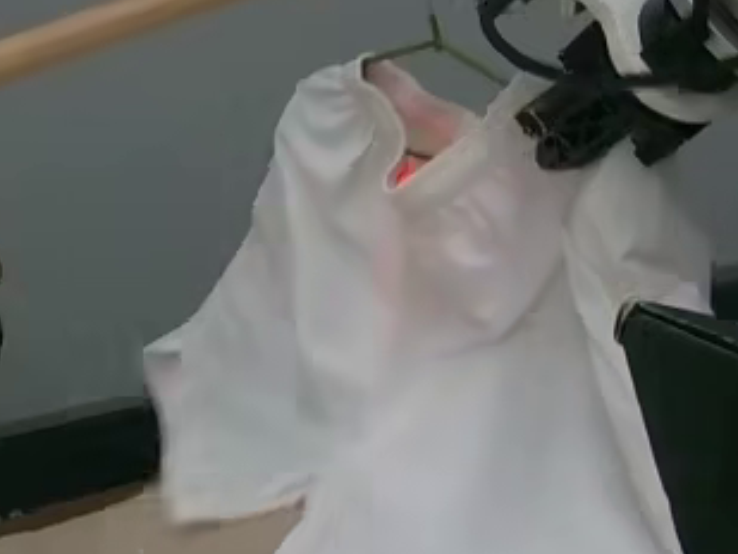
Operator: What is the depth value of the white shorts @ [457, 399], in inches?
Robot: 20.9 inches
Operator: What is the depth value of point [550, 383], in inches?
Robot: 19.9 inches
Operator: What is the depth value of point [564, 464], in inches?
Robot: 19.0 inches
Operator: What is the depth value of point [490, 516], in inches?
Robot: 19.1 inches
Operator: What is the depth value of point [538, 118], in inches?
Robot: 17.8 inches
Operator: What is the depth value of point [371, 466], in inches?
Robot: 21.0 inches
